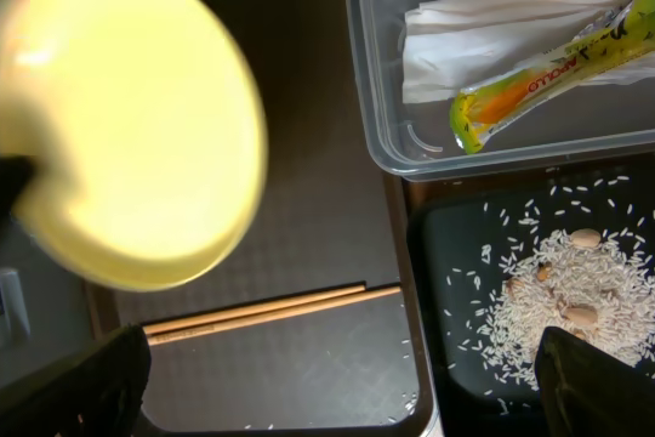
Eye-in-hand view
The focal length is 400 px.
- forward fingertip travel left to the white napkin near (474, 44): 21.1 centimetres.
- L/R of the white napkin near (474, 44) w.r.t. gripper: Right.
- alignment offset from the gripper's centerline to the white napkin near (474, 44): Right 8.9 centimetres, up 6.7 centimetres.
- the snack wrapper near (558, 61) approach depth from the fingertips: 19.1 centimetres.
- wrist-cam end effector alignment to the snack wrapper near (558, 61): Right 13.7 centimetres, up 5.8 centimetres.
